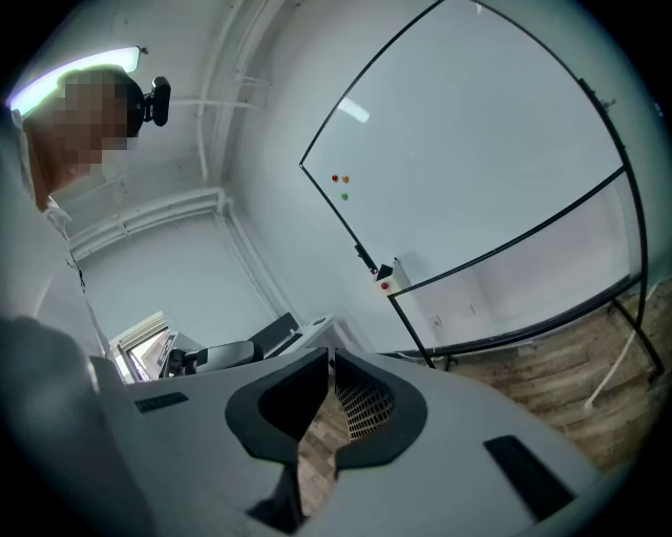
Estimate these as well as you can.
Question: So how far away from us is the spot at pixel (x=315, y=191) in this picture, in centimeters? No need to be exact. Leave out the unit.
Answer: 128

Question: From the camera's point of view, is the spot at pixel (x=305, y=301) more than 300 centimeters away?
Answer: no

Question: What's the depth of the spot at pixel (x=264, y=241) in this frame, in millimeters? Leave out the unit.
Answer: 2189

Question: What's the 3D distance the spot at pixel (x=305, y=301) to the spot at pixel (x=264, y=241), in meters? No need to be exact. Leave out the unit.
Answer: 1.06

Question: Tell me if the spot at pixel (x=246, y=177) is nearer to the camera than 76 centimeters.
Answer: no

